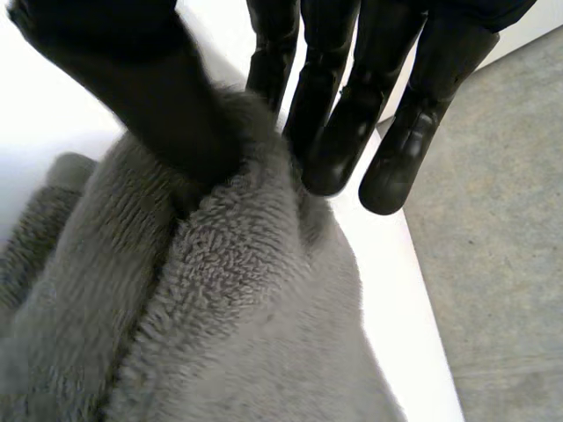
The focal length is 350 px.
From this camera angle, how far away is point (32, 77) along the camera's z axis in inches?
7.17

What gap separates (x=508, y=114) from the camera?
673mm

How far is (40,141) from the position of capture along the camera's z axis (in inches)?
6.82

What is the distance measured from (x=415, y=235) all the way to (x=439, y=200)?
3.32 inches

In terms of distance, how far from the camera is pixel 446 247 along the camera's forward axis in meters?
0.656

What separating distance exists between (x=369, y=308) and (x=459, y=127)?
0.524 metres

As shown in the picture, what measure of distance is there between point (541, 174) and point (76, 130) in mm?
703

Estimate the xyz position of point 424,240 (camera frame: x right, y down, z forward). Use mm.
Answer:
(291, 64, 688)

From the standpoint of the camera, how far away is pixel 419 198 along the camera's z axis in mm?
728

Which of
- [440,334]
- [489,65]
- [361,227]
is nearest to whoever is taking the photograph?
[361,227]

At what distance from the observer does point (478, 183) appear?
26.08 inches

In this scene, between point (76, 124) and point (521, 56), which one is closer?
point (76, 124)

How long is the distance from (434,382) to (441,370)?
0.204 feet

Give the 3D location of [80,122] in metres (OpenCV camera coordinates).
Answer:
(-0.112, -0.048, 0.195)

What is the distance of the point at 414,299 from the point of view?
55.7 centimetres

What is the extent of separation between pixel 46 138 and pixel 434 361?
562mm

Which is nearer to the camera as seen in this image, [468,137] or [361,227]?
[361,227]

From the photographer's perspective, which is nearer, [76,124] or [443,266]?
[76,124]

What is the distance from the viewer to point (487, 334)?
22.16 inches

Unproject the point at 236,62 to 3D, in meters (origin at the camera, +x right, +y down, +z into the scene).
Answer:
(-0.047, -0.162, 0.385)

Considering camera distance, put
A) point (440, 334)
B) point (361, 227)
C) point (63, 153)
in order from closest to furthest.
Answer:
point (63, 153)
point (361, 227)
point (440, 334)

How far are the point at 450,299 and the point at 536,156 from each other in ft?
0.977

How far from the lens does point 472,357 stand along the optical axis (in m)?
0.564
